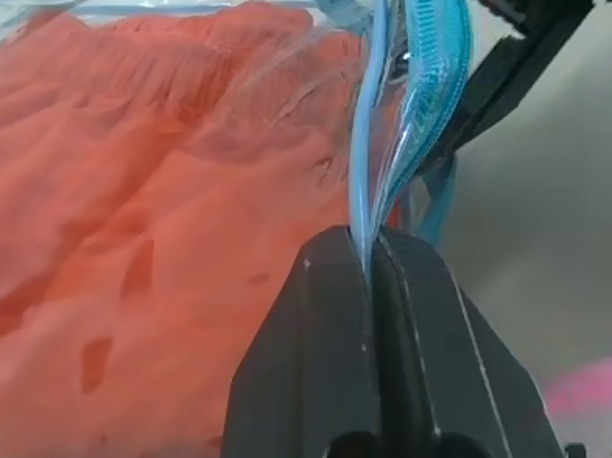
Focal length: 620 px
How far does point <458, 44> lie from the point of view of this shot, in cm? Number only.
10.5
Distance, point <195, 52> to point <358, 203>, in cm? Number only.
9.8
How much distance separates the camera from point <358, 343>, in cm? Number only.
6.5
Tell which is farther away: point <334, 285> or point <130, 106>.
point <130, 106>
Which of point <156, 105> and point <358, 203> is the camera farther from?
point <156, 105>
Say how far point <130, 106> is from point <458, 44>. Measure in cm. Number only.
9.4
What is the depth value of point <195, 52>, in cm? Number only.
16.9
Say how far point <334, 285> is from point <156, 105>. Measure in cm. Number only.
10.8
